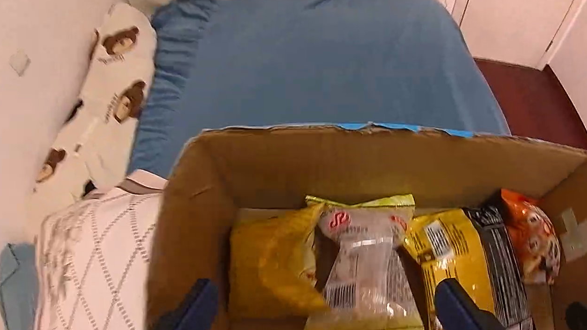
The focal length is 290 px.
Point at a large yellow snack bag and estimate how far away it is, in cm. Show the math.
Location: (272, 254)
Edges: (274, 217), (279, 317)
Apparent span = sqrt((279 - 274)**2 + (317 - 217)**2) = 100 px
Physical span ~ 6.4 cm
Distance from the camera = focal length * physical span / apparent span = 290 * 6.4 / 100 = 18.6 cm
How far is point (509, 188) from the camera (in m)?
0.207
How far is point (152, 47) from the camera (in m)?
0.765
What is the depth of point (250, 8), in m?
0.878
